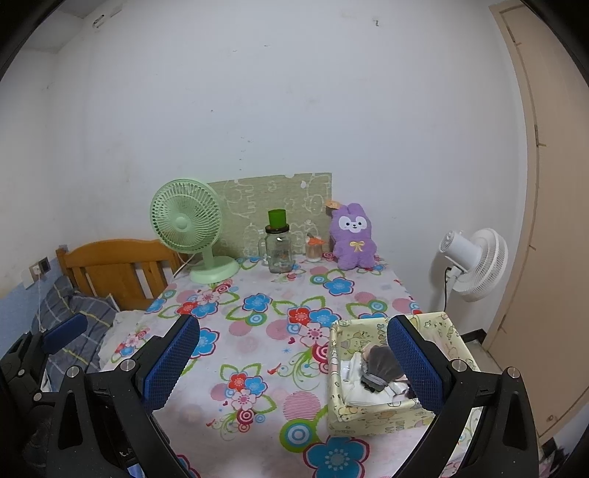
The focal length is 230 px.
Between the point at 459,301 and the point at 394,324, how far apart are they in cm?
116.6

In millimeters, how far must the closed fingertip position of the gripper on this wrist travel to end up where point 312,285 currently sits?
487

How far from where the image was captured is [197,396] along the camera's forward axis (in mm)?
299

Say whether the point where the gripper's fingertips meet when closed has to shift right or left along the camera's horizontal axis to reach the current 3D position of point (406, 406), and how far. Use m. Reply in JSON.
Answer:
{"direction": "right", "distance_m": 0.120}

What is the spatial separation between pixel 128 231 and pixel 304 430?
95.5 centimetres

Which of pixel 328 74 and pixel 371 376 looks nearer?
pixel 371 376

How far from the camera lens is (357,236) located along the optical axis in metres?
0.665

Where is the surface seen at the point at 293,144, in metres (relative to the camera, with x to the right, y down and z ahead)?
(0.001, -0.349, 0.677)

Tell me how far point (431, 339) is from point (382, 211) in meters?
0.540

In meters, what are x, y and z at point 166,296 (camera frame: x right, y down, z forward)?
(-0.375, 0.131, 0.591)

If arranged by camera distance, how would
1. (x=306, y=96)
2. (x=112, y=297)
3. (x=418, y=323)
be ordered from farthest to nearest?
(x=112, y=297), (x=306, y=96), (x=418, y=323)

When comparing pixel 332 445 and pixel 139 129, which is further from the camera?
pixel 139 129

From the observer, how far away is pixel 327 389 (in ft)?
1.018

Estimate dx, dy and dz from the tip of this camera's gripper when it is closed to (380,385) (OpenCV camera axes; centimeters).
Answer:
(10.8, 12.9, 10.2)

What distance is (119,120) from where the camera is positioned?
0.595 metres

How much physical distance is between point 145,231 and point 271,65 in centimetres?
78.4

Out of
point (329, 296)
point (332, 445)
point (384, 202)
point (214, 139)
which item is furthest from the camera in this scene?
point (384, 202)

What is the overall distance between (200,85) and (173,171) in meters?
0.328

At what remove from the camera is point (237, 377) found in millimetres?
341

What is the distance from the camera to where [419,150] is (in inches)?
26.23

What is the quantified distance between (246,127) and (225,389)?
72.1 centimetres

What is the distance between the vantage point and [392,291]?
54.6cm

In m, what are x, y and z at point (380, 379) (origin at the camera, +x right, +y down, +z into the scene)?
(0.109, 0.157, 0.233)

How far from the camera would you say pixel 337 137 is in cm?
66.4

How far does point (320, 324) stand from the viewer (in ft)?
1.515

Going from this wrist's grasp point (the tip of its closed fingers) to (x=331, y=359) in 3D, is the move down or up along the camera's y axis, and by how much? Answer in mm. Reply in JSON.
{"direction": "down", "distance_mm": 98}

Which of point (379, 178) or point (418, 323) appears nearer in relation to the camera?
point (418, 323)
